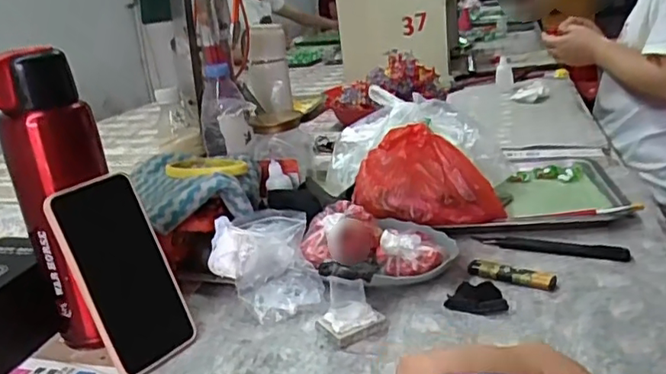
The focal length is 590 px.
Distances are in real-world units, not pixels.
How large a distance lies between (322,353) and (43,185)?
270 mm

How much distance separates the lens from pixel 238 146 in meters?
0.800

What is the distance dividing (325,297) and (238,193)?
0.153 metres

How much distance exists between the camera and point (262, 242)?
1.856 feet

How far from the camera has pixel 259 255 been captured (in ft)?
1.851

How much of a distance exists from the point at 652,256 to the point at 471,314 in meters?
0.197

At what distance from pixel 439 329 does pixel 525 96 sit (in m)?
0.854

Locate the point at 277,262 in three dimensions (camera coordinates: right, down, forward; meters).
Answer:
(-0.054, 0.073, 0.568)

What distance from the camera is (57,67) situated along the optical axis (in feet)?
1.587

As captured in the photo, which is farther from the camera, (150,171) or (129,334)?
(150,171)

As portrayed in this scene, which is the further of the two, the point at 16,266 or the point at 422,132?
the point at 422,132

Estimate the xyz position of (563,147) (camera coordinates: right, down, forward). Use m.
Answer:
(0.352, -0.060, 0.912)

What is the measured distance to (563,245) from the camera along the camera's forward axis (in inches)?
23.56

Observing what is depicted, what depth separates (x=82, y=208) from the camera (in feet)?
1.560

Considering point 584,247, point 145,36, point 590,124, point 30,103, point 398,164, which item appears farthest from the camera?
point 145,36

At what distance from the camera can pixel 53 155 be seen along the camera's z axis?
48.2 cm

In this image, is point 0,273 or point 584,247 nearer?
point 0,273

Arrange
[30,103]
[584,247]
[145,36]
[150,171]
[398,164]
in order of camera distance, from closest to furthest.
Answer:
[30,103], [584,247], [398,164], [150,171], [145,36]

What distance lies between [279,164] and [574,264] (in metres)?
0.356

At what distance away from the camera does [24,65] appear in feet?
1.523

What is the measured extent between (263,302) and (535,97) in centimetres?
86.8

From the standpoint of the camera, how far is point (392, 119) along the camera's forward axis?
0.758m

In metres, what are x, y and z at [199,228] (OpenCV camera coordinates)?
(-0.140, 0.044, 0.615)
